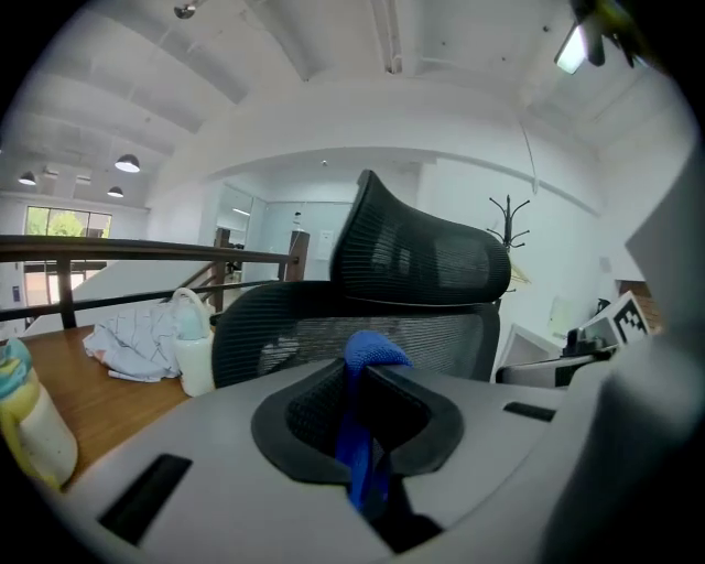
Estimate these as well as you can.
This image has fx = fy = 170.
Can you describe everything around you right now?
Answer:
My gripper is holding something blue in front of a black mesh office chair. To the left is a wooden surface with a crumpled pale cloth and two bottles, next to a dark railing. Behind it all is a white room with ceiling lamps, a window and a black coat stand.
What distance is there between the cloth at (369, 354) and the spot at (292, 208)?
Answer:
approximately 170.2 inches
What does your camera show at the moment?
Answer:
It shows a blue item held in my gripper in front of a black mesh chair, with a wooden surface and a white room around it.
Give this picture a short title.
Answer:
Blue item gripped by a mesh chair
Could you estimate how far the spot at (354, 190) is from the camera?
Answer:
approximately 132.1 inches
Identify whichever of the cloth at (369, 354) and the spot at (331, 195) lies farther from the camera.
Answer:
the spot at (331, 195)
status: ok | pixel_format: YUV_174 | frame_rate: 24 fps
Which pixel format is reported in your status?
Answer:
The reported pixel format is YUV_174.
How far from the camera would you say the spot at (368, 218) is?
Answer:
approximately 5.5 inches
